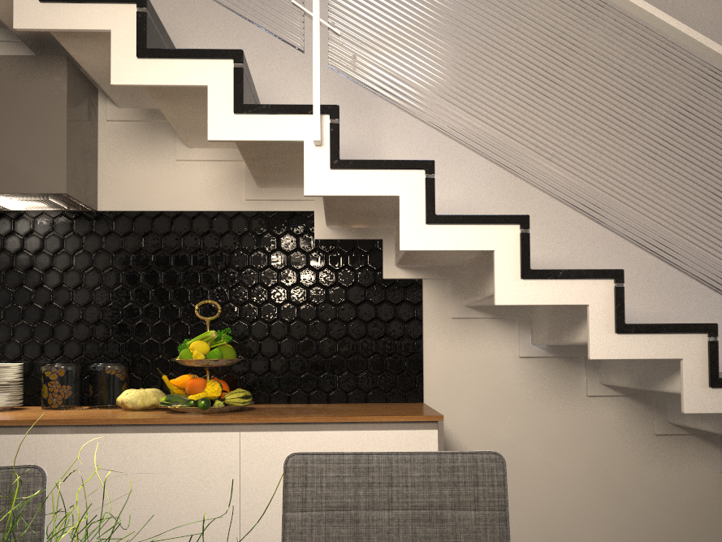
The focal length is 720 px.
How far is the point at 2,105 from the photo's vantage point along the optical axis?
2784 millimetres

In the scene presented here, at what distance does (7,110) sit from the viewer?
2.78m

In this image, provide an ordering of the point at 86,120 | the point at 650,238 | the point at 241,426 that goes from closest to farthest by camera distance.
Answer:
1. the point at 650,238
2. the point at 241,426
3. the point at 86,120

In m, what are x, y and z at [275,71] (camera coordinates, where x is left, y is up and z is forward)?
(0.37, 0.86, 3.20)

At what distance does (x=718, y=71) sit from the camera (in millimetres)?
2261

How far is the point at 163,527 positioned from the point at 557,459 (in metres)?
1.66

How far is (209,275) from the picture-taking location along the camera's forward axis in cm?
308

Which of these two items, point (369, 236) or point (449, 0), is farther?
point (369, 236)

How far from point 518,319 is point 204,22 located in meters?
1.87

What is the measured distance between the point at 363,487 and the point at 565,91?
1449 mm

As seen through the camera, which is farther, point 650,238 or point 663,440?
point 663,440

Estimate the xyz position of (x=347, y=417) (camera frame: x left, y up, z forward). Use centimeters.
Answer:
(5, -50, 244)

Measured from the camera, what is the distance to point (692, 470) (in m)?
3.06

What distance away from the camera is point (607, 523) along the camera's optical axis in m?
3.03

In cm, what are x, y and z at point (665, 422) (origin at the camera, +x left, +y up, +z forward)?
(-132, -66, 306)

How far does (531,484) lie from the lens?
3037mm

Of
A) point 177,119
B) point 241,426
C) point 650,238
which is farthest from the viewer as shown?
point 177,119

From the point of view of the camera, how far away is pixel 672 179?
222 centimetres

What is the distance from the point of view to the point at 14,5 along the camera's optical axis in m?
2.27

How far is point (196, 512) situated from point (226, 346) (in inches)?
24.4

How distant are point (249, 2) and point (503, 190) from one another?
1412mm

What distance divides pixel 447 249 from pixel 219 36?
162 cm
